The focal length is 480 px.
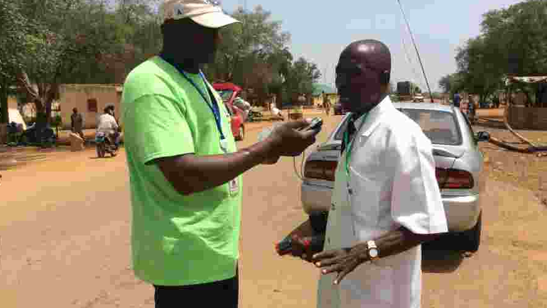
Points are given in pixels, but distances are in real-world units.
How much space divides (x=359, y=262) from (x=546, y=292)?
3.30 m

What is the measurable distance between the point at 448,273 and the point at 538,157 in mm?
10424

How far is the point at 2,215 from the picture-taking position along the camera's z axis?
722cm

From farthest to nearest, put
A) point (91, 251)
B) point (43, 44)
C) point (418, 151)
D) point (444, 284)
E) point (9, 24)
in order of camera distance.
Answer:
point (43, 44)
point (9, 24)
point (91, 251)
point (444, 284)
point (418, 151)

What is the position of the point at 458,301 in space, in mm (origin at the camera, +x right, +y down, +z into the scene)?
(1525, 1218, 3912)

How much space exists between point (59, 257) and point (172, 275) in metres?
4.03

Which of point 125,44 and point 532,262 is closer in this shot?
point 532,262

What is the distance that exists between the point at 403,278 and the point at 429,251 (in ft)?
12.3

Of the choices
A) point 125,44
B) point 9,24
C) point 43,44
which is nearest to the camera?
point 9,24

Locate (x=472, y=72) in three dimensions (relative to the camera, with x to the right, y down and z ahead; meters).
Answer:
(18.29, -7.52, 43.45)

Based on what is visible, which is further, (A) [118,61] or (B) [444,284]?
(A) [118,61]

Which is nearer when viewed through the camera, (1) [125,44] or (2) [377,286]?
(2) [377,286]

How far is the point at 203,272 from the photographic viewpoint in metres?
1.69

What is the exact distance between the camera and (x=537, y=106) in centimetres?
2443

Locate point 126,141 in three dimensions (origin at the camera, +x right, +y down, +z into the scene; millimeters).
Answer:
(-498, -42, 1629)

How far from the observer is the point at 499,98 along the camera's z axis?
6101 cm

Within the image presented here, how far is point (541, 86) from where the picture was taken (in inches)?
944

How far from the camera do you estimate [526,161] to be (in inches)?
488

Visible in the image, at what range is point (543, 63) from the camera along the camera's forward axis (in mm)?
30242

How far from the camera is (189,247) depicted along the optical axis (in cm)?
164

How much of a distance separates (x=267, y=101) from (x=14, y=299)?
5234 cm

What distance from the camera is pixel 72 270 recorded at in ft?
15.5

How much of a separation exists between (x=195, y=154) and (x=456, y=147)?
409 cm
